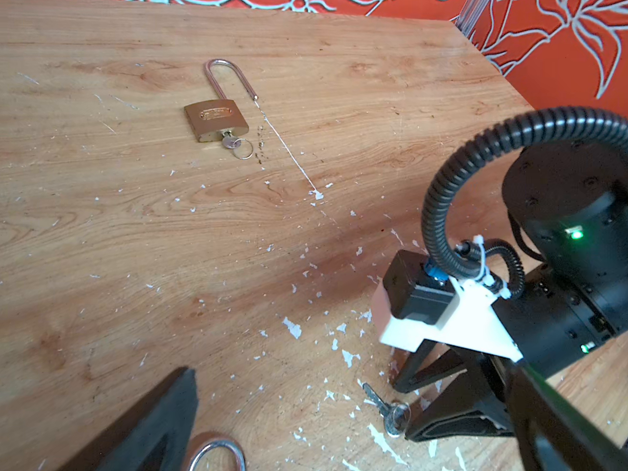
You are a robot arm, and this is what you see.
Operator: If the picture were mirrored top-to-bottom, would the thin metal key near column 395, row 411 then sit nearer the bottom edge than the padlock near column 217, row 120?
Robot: no
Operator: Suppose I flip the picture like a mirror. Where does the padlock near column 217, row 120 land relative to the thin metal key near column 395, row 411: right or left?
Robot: right
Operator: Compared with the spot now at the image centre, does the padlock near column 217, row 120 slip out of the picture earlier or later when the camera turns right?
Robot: earlier
